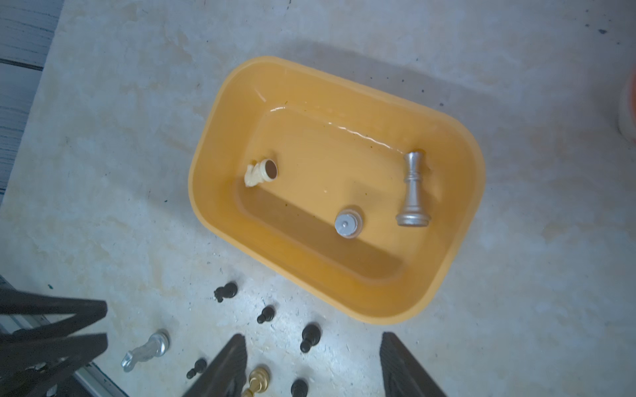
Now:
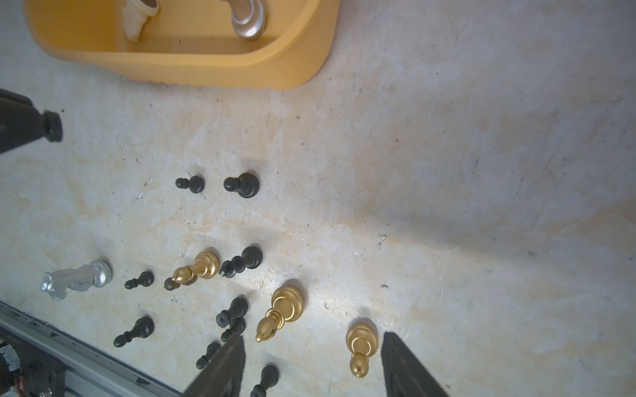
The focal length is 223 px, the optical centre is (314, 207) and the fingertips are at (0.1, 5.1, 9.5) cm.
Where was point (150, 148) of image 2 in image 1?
[235, 266]
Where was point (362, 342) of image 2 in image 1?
out of view
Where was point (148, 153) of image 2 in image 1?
[232, 269]
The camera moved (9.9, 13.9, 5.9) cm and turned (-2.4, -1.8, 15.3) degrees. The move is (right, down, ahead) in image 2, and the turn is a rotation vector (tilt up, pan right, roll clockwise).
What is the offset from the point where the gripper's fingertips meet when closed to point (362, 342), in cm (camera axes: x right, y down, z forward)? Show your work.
In image 1: out of view, so can't triangulate
Depth ≈ 17.3 cm
Right of the camera ≈ 3.7 cm
Down from the camera ≈ 9.8 cm
From the fingertips = (right, down, depth) - fingertips = (3.7, 9.8, 17.3) - (0.1, 5.1, 9.5) = (3.6, 4.7, 7.8) cm
If I closed now, would that point be between the fingertips? no
